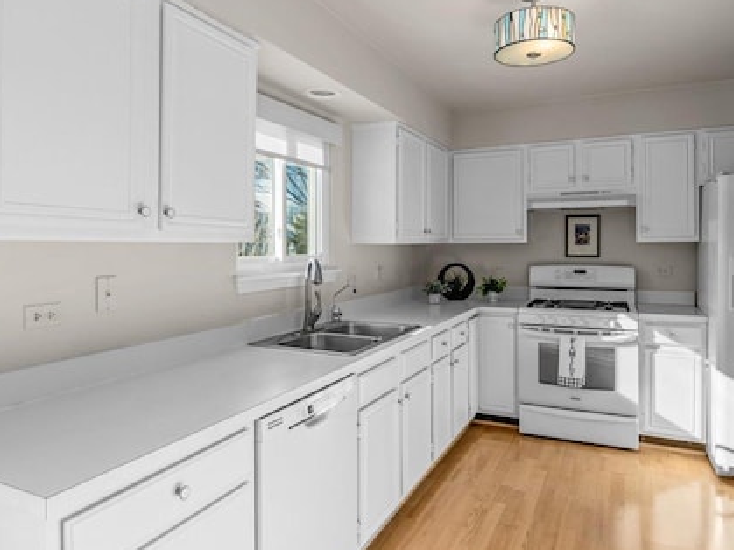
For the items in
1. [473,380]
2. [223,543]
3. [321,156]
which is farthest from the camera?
[473,380]

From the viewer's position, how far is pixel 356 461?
2191mm

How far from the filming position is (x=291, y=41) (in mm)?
2196

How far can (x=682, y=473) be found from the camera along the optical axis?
317 cm

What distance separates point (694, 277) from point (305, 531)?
140 inches

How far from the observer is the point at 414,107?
142 inches

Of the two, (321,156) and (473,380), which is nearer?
(321,156)

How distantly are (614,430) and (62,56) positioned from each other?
370 cm

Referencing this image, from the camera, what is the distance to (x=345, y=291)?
341 centimetres

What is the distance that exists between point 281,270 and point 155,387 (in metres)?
1.18

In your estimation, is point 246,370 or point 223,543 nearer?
point 223,543

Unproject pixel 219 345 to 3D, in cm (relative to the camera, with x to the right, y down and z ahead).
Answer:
(-64, 30, 228)

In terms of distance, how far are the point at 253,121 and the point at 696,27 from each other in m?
2.47

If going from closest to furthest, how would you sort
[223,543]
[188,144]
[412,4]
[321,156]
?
[223,543] → [188,144] → [412,4] → [321,156]

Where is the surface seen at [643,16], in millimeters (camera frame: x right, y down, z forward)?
(1452, -1356, 2543)

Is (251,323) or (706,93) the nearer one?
(251,323)

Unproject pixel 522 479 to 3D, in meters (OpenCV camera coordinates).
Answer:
(0.94, 1.22, 3.12)

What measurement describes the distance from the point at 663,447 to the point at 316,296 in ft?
8.70

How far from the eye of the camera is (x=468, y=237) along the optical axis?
4.35m

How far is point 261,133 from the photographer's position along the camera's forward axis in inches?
104

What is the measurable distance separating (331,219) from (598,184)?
217cm

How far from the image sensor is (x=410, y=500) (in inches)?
113

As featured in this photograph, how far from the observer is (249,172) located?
200cm
